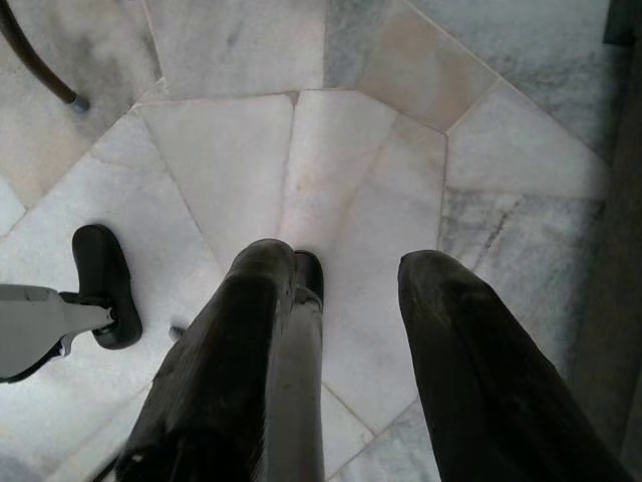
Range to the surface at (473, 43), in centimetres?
61.0
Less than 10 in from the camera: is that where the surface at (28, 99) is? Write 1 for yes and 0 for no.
0
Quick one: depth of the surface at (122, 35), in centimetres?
60.6
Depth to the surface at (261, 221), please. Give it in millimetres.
634
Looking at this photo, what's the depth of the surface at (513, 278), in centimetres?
64.1
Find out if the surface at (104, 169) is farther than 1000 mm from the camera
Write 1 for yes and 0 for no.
0
